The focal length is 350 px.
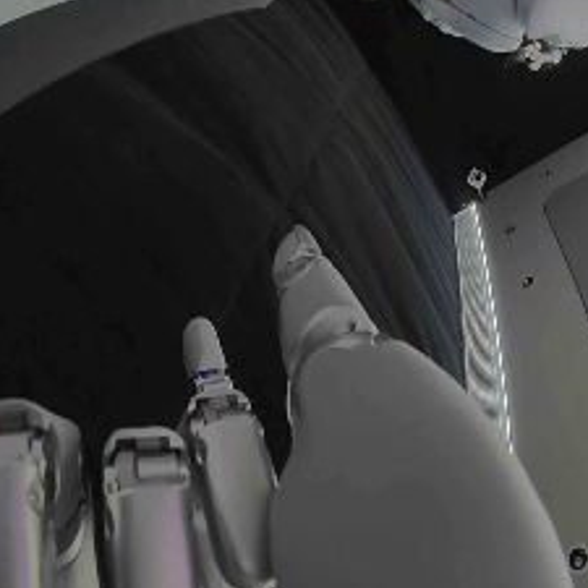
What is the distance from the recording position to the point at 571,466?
113.3 centimetres

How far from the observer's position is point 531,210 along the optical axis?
2.233m

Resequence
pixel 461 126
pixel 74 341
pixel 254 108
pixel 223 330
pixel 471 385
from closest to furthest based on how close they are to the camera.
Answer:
pixel 74 341 < pixel 223 330 < pixel 254 108 < pixel 471 385 < pixel 461 126

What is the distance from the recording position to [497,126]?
8.085 feet

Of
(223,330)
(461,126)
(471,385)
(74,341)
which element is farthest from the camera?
(461,126)

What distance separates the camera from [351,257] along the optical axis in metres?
1.197

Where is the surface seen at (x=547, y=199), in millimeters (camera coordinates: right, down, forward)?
(1784, -627, 2151)

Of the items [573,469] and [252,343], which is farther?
[573,469]

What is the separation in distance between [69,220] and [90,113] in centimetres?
21.6

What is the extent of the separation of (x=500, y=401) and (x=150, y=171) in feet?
5.596

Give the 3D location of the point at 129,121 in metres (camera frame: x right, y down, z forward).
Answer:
(-0.347, -0.311, 0.699)

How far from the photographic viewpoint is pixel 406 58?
2.404 meters

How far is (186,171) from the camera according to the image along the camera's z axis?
77.4 cm

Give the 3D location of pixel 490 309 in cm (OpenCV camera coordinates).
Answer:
(122.3, 3.4, 201.6)

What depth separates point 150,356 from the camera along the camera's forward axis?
1.872ft

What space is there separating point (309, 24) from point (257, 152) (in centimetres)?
114.1

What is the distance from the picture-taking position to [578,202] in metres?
1.888

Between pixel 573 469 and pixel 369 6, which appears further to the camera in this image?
pixel 369 6

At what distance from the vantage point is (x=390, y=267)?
1.433 metres

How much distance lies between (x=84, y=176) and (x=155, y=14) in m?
0.324

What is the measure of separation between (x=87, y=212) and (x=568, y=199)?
2.654 meters

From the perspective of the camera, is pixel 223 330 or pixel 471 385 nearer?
pixel 223 330

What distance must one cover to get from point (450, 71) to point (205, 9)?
8.164ft
